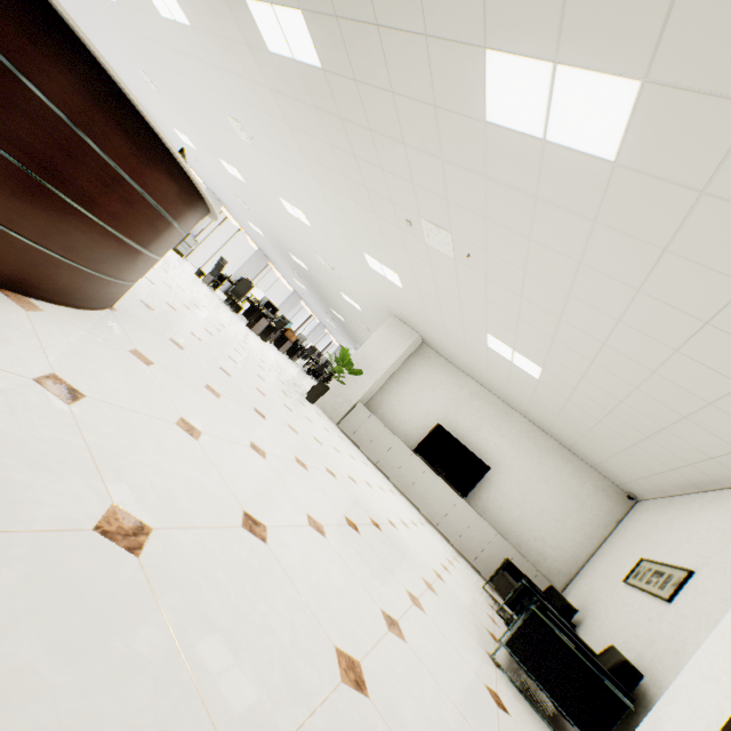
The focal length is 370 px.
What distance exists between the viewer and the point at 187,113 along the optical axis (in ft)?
29.1

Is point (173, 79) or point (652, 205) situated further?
point (173, 79)

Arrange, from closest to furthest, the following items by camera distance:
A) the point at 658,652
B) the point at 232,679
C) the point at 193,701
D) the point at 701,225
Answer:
the point at 193,701
the point at 232,679
the point at 701,225
the point at 658,652

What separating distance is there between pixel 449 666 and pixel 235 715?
73.2 inches

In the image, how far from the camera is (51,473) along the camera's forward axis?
44.9 inches

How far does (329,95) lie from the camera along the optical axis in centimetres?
398

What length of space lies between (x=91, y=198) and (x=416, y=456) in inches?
276

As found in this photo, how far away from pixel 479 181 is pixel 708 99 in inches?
68.1

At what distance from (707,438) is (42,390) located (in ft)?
17.7

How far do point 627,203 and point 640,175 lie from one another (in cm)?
23

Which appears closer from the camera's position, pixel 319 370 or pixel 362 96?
pixel 362 96

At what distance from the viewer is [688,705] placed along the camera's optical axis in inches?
98.0

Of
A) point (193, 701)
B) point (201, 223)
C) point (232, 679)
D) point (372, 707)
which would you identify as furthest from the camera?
point (201, 223)

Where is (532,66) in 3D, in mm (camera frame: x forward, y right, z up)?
(2213, 1013, 1808)

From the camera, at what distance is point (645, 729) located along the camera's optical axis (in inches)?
104

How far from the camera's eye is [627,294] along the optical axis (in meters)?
3.06

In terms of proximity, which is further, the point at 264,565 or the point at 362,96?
the point at 362,96

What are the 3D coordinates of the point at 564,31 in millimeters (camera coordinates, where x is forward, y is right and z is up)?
(1955, 1066, 1787)

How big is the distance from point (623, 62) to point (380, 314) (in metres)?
8.59

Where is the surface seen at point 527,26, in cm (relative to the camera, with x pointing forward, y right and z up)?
(207, 91, 192)

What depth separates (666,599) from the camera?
3562 mm

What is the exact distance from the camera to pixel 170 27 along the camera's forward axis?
5.68 metres

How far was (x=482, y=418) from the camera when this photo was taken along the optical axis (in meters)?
8.19
